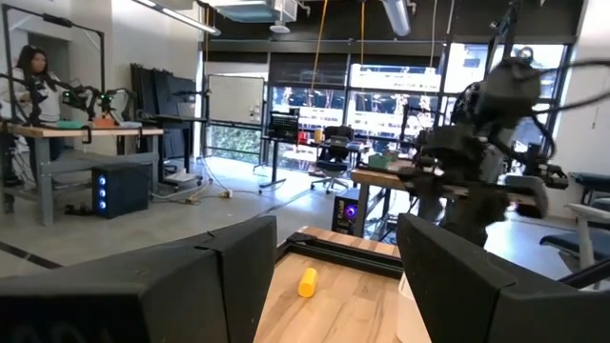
viewer distance to the spot at (47, 151) (cm):
266
depth to the spot at (124, 67) (cm):
405
depth to the spot at (212, 103) (cm):
536
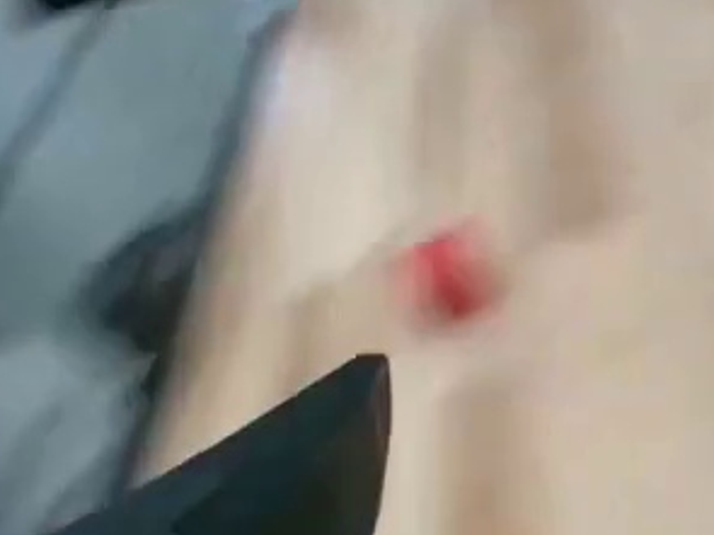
viewer distance to the spot at (553, 482) (cm):
30
depth to the spot at (277, 194) (cm):
50
depth to the spot at (311, 286) (cm):
43
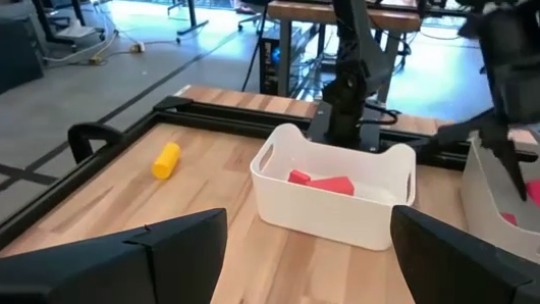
viewer distance to the spot at (401, 122) (cm):
65
depth to the spot at (163, 157) (cm):
52
depth to the spot at (8, 101) (cm):
264
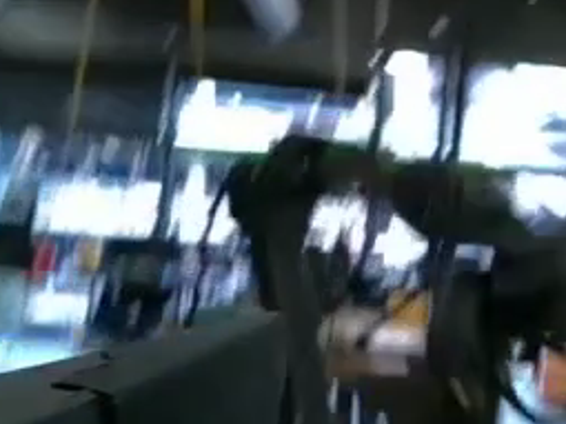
viewer distance to the spot at (169, 94) (cm):
464
depth to the spot at (9, 254) (cm):
450
depth to the spot at (163, 147) (cm):
460
